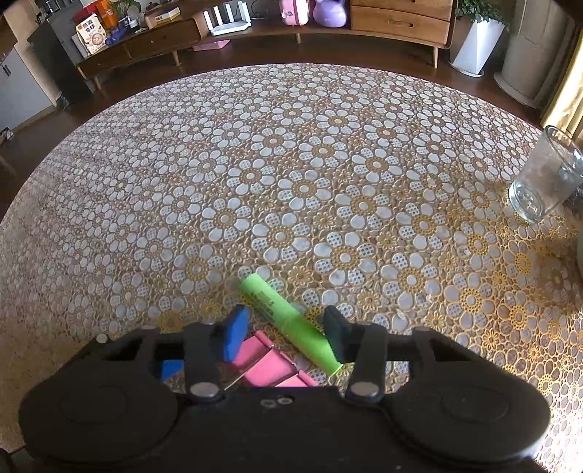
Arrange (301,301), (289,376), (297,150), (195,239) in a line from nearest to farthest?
(289,376), (301,301), (195,239), (297,150)

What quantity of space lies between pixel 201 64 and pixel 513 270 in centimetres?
177.5

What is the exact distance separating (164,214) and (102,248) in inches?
3.00

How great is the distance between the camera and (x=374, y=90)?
260 mm

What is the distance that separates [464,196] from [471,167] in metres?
0.040

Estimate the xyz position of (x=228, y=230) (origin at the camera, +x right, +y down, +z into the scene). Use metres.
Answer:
(-0.045, -0.013, 0.204)

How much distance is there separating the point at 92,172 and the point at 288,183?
0.263 m

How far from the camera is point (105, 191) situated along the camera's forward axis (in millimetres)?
251

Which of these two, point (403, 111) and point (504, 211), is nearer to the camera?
point (504, 211)

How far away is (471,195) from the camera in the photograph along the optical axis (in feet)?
0.620

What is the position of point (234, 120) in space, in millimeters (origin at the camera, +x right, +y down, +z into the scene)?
(-56, -135, 263)

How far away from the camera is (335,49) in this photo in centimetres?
117.6

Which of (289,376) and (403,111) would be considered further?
(403,111)

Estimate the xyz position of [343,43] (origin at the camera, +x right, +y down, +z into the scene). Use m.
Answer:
(0.316, -1.159, 1.194)

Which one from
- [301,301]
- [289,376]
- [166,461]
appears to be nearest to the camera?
[166,461]

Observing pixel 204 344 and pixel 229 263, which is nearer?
pixel 204 344

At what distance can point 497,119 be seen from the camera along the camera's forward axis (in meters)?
0.226

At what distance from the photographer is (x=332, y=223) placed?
7.67 inches

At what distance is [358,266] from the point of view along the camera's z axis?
0.586 feet

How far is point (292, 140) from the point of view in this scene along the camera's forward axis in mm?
237

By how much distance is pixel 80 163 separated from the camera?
0.292 meters

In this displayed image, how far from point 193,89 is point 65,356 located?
1.166 ft

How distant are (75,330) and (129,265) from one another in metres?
0.086
